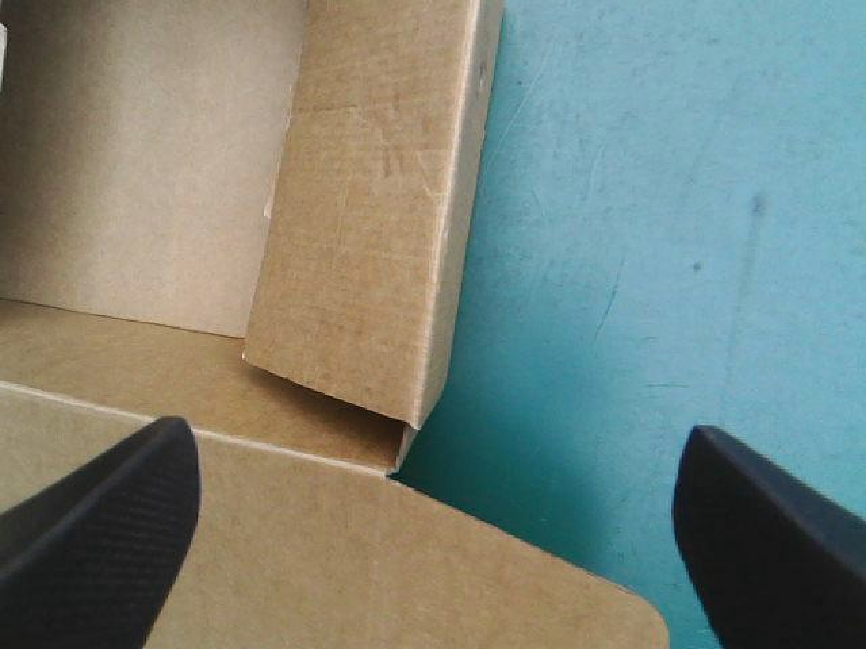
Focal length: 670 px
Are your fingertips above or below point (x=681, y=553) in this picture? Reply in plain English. The fingertips appear above point (x=681, y=553) in the picture.
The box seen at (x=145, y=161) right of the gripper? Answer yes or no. no
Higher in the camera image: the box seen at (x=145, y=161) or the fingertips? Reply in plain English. In the camera image, the box seen at (x=145, y=161) appears higher than the fingertips.
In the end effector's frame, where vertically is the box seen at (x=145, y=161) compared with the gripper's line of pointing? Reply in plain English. Roughly 0.017 m up.
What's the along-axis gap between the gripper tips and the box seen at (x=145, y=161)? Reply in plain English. The box seen at (x=145, y=161) is 0.229 m ahead.
